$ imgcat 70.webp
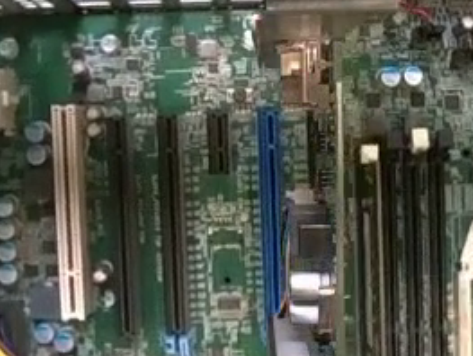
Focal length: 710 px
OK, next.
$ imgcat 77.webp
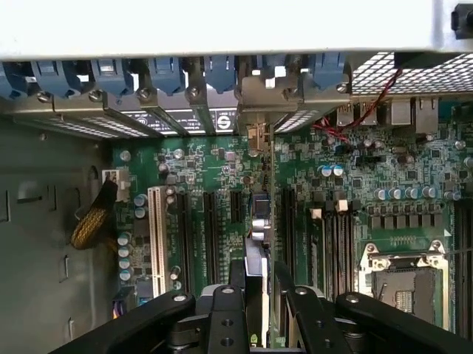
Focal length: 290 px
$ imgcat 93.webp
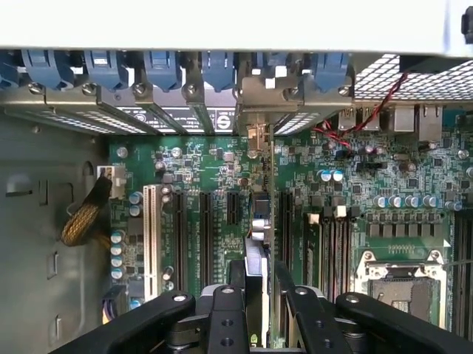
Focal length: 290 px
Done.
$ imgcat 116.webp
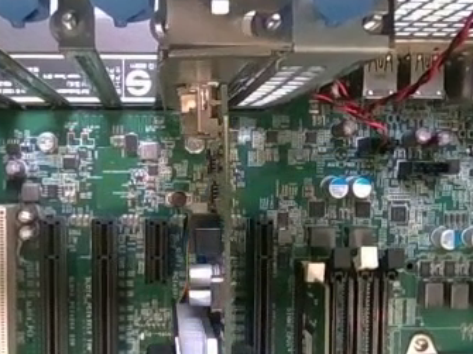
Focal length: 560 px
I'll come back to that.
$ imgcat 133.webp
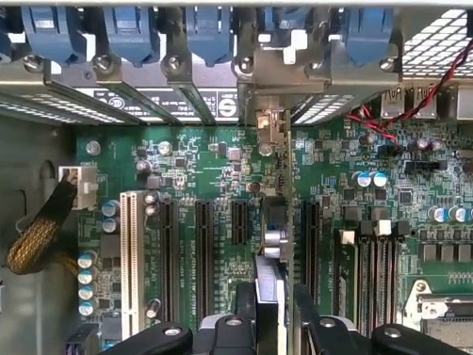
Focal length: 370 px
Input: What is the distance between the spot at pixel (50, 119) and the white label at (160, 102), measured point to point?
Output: 6.8 cm
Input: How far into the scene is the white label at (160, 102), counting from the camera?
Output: 14.9 cm
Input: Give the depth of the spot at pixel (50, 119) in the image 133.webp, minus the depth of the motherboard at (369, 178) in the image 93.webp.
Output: -4.8 cm
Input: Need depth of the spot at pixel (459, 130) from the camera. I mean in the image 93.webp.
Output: 23.0 cm
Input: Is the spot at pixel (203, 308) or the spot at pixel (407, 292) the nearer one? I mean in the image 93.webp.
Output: the spot at pixel (203, 308)
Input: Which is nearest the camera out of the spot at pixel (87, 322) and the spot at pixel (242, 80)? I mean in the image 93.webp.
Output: the spot at pixel (242, 80)
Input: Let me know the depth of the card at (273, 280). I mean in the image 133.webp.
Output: 13.7 cm
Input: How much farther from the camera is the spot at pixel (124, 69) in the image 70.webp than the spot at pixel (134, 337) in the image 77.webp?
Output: 21.1 cm
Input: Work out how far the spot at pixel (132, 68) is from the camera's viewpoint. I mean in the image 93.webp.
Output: 11.0 cm
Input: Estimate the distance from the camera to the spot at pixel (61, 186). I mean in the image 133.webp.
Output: 17.2 cm
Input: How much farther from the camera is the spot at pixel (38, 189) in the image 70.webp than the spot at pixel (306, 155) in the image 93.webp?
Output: 6.3 cm
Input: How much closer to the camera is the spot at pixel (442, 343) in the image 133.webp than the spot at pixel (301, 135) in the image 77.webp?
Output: 13.7 cm
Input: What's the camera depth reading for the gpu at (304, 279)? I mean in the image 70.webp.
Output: 14.3 cm
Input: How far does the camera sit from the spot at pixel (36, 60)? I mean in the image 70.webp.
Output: 29.2 cm
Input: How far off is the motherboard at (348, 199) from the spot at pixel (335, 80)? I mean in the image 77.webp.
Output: 14.4 cm
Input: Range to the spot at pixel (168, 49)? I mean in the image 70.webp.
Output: 29.2 cm
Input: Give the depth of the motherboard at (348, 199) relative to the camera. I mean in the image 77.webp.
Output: 23.3 cm
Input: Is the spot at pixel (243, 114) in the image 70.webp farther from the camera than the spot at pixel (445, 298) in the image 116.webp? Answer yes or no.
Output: yes
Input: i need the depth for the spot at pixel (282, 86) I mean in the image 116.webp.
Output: 16.1 cm
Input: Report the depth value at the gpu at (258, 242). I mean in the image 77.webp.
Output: 14.4 cm
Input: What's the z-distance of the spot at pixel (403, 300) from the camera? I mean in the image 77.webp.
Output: 23.6 cm
